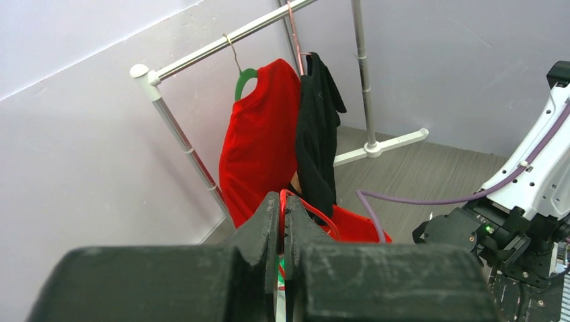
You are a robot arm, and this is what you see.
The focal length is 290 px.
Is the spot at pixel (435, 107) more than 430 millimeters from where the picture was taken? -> Yes.
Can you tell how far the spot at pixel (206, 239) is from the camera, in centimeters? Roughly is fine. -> 92
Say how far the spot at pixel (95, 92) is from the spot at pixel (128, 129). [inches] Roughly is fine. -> 4
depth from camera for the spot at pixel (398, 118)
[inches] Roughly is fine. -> 39
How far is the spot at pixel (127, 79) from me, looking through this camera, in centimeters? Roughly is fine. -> 66
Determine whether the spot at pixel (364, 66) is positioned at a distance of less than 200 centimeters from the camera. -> Yes.
